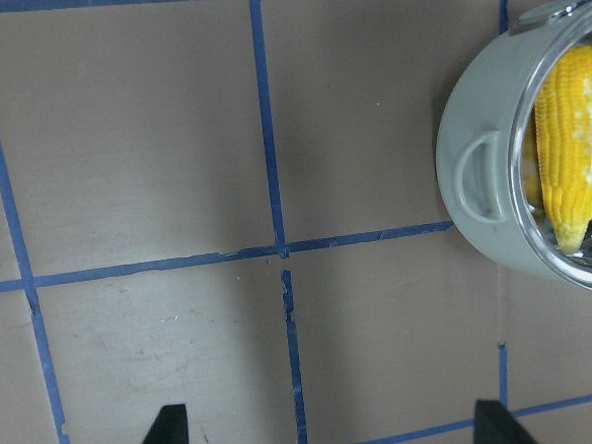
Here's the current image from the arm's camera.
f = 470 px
For the next grasp on the corn near (x=568, y=101), shift left or shift right?

Right

If I want the jaws centered on the corn near (x=568, y=101) vertically in the wrist view, how far up or down do I go?

Up by 15.0 cm

Compute the distance along the gripper's forward axis from the finger tips to the corn near (x=568, y=101).

25.4 cm

